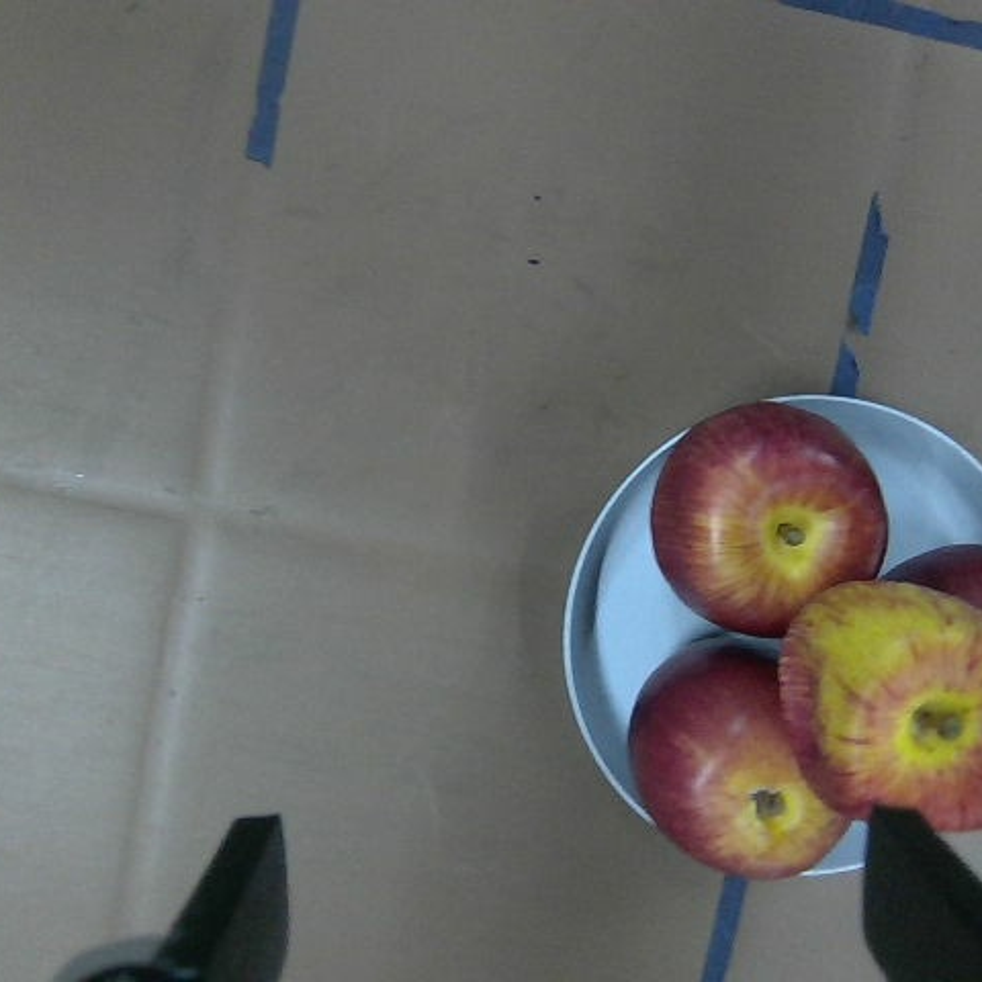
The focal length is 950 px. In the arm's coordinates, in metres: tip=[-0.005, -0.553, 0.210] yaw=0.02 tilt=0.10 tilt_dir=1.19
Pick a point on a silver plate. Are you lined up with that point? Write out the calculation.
Silver plate: pixel (625, 618)
Going straight down, the gripper lands at: (515, 637)
Error right in the picture ≈ 0.041 m
Error up in the picture ≈ 0.008 m
Picture right, in the arm's axes = (cos(yaw), sin(yaw)) = (cos(0.02), sin(0.02)) = (1.000, 0.020)
Picture up, in the arm's axes = (-sin(yaw), cos(yaw)) = (-0.020, 1.000)
Move = error right × picture right + error up × picture up = 0.041 × (1.000, 0.020) + 0.008 × (-0.020, 1.000) = (0.041, 0.009) m
Target = tip + move = (-0.005, -0.553) + (0.041, 0.009) = (0.036, -0.544) m
Distance to move = √(0.041² + 0.009²) = 0.042 m
Lined up (within 0.02 m)? 0.042 ≥ 0.02, so no
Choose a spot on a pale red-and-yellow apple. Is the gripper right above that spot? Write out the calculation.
Pale red-and-yellow apple: pixel (770, 510)
Going straight down, the gripper lands at: (515, 637)
Error right in the picture ≈ 0.077 m
Error up in the picture ≈ 0.049 m
Picture right, in the arm's axes = (cos(yaw), sin(yaw)) = (cos(0.02), sin(0.02)) = (1.000, 0.020)
Picture up, in the arm's axes = (-sin(yaw), cos(yaw)) = (-0.020, 1.000)
Move = error right × picture right + error up × picture up = 0.077 × (1.000, 0.020) + 0.049 × (-0.020, 1.000) = (0.076, 0.051) m
Target = tip + move = (-0.005, -0.553) + (0.076, 0.051) = (0.071, -0.502) m
Distance to move = √(0.076² + 0.051²) = 0.092 m
Lined up (within 0.02 m)? 0.092 ≥ 0.02, so no
